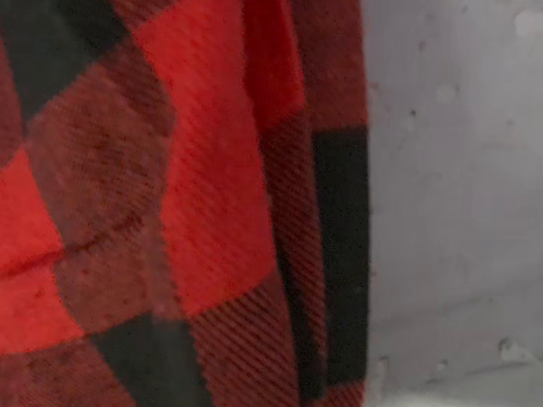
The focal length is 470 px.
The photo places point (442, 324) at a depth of 111 mm.
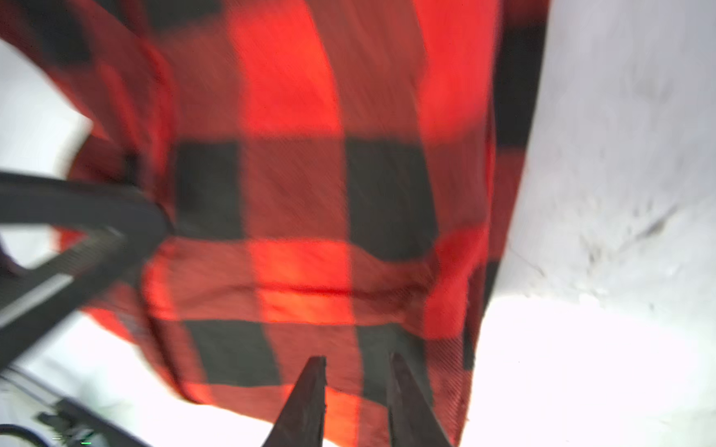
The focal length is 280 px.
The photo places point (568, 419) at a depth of 123 mm.
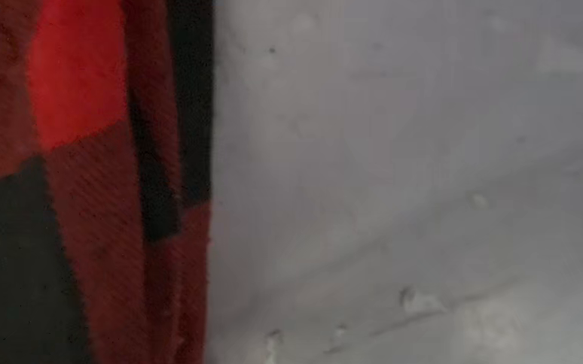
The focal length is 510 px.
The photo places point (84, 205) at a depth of 79 mm.
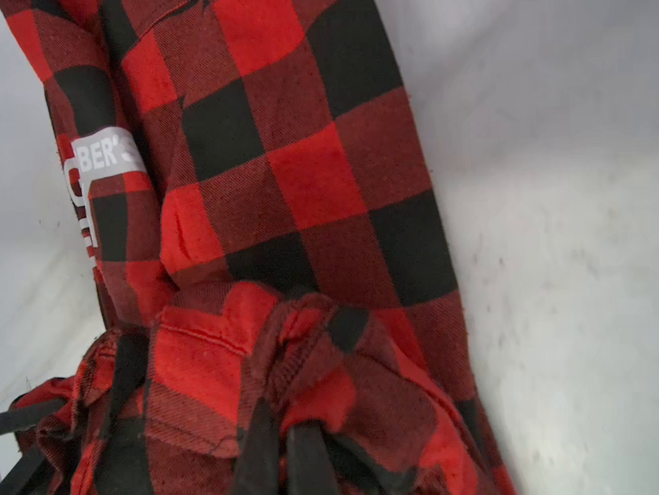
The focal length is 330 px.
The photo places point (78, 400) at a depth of 149 mm.
